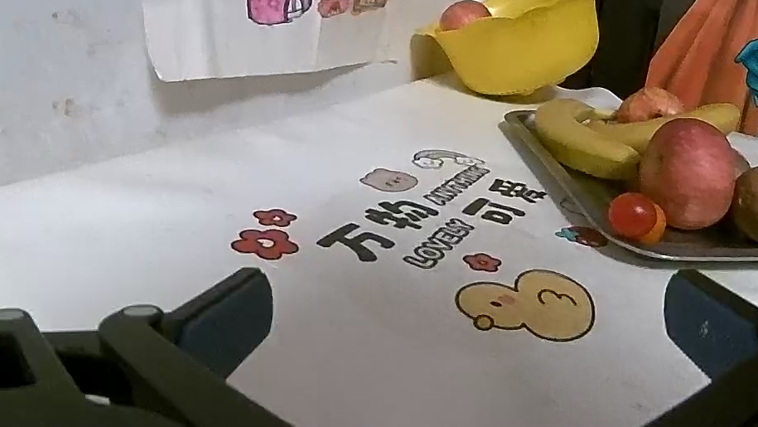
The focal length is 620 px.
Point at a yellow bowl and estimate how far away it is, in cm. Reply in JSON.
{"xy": [538, 34], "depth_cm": 62.2}
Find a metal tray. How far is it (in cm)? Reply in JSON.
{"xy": [700, 247], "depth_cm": 32.8}
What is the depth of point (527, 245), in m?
0.33
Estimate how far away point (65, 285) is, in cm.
20.2
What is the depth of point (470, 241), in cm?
32.0
